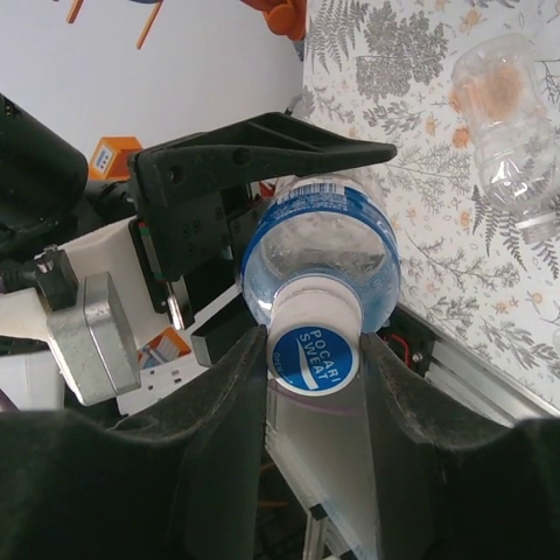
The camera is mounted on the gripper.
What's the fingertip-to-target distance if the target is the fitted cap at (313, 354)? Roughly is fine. Approximately 0.01 m.
